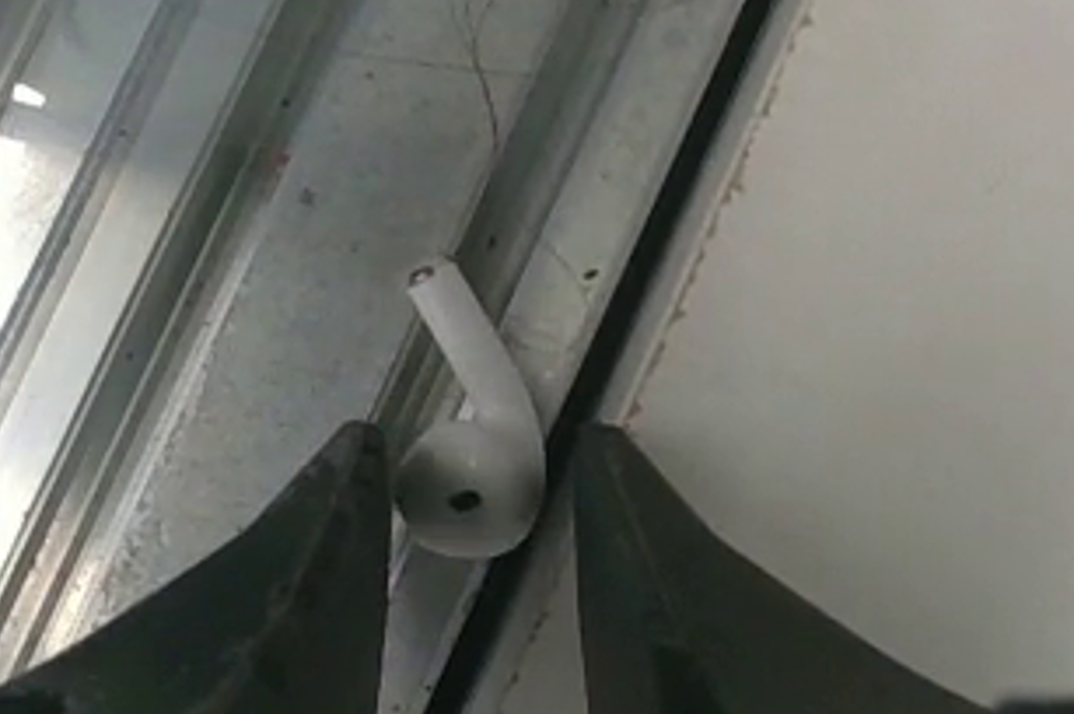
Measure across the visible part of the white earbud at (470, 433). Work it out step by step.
Physical span ≈ 3.0 cm
Opposite edges: (470, 288), (470, 558)
Span in the image = 558 − 288 = 270 px
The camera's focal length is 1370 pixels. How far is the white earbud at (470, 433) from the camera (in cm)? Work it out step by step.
Depth = focal length × physical span ÷ span in the image = 1370 × 3.0 ÷ 270 = 15.2 cm
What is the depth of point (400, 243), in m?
0.15
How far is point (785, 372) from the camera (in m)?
0.16
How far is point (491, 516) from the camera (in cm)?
15.0
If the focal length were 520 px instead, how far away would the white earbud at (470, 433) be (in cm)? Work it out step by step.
Depth = focal length × physical span ÷ span in the image = 520 × 3.0 ÷ 270 = 5.8 cm
